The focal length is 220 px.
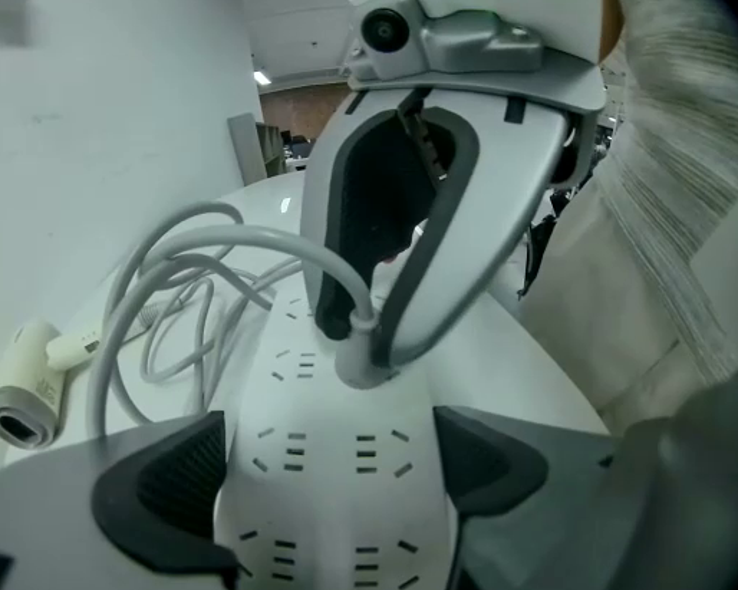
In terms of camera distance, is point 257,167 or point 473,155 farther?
point 257,167

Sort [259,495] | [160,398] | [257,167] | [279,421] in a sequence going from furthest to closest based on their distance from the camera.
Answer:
[257,167] > [160,398] > [279,421] > [259,495]

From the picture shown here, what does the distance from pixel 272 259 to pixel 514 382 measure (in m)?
0.254

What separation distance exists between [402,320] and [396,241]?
65 mm

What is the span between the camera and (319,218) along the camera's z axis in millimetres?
97

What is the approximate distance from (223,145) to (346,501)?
1163 mm

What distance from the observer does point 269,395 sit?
3.48 inches

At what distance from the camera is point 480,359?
13.4 cm

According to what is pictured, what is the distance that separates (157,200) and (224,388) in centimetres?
57.3

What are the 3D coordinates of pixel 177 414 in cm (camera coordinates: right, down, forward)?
(-12.4, 7.8, 9.6)

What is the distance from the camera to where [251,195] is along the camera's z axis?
18.53 inches

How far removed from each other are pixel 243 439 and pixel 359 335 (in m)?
0.069

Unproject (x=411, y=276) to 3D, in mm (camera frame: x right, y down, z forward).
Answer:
(14, -6, 74)

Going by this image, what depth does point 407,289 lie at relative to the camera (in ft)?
0.243

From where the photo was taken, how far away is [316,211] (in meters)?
0.098

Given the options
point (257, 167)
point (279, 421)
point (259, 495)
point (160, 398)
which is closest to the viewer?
point (259, 495)

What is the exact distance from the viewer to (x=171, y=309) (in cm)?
16.6

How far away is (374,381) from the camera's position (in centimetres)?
9.3

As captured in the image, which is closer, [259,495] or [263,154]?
[259,495]

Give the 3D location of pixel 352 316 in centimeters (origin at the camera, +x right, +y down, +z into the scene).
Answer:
(-0.7, 0.9, 9.3)

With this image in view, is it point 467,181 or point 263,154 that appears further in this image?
point 263,154

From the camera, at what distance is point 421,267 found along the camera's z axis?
73mm

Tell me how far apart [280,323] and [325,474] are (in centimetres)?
8.7
